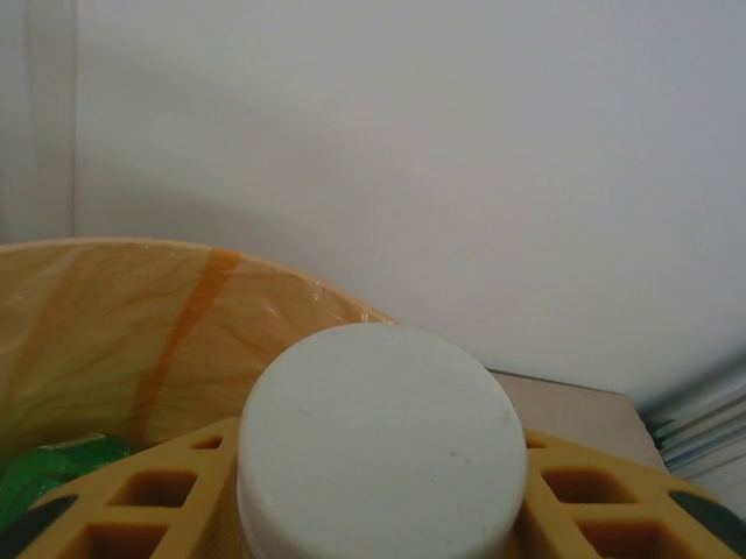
Determine whether the white-capped bottle at x=379, y=454 is within 0.07 m of the end-effector fingertips. Answer yes or no.
yes

